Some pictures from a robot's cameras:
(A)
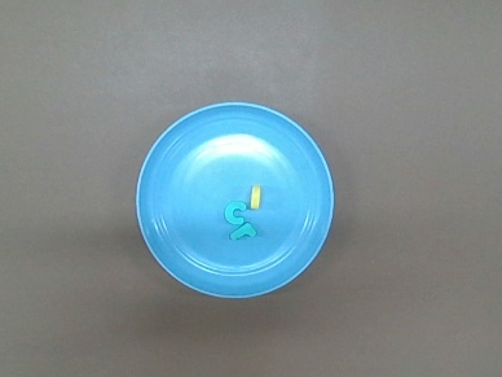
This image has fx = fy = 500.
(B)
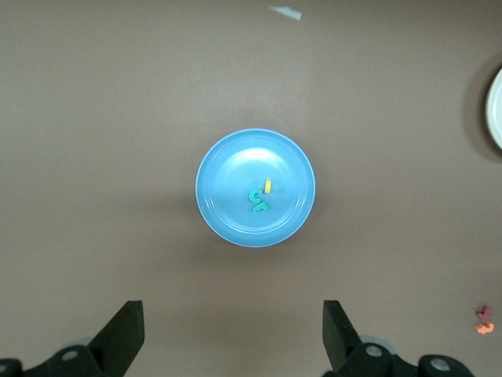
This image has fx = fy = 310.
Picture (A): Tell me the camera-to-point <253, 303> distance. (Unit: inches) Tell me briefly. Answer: 21.2 inches, roughly.
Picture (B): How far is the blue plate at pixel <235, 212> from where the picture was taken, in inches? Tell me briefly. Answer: Maybe 20.6 inches.
